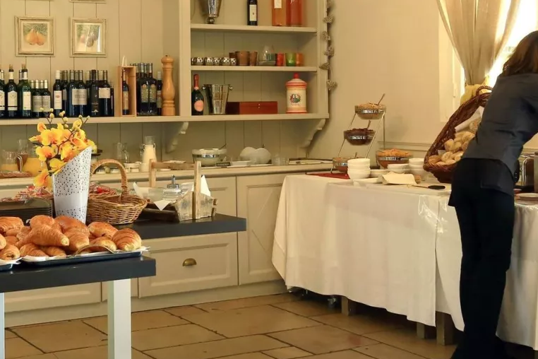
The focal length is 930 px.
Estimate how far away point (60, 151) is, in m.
3.588
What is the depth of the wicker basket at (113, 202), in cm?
368.0
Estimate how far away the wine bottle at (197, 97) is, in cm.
671.9
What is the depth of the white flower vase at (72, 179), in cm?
356.8
